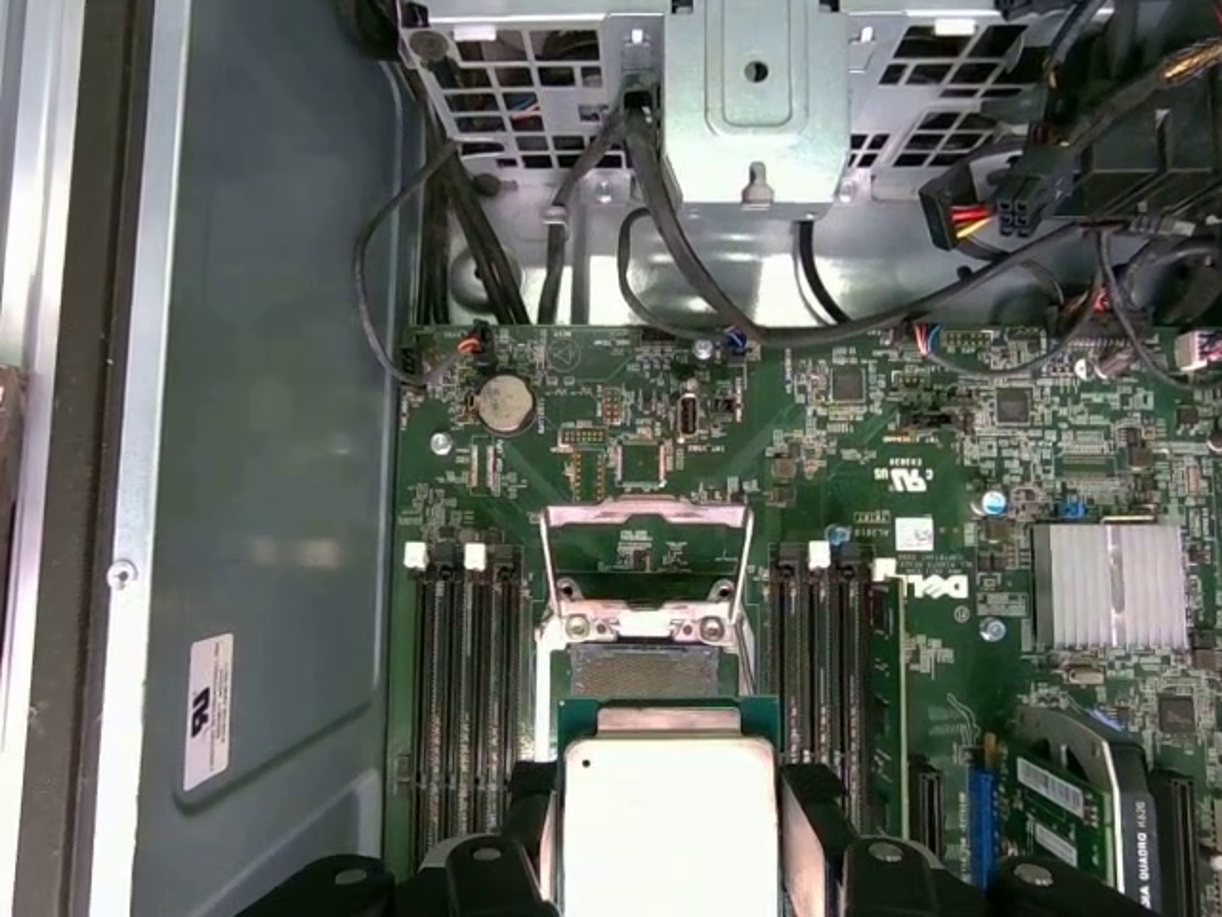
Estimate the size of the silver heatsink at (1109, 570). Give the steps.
True size ≈ 4.1 cm
Edges: (1109, 524), (1109, 646)
Size in pixels = 646 − 524 = 122 px
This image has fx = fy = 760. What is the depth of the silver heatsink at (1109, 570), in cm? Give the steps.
Depth = focal length × true size / size in pixels = 760 × 4.1 / 122 = 25.5 cm
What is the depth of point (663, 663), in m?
0.261
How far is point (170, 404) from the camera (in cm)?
13.4
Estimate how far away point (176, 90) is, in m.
0.131
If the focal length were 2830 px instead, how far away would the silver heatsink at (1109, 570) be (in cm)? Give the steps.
Depth = focal length × true size / size in pixels = 2830 × 4.1 / 122 = 95.1 cm
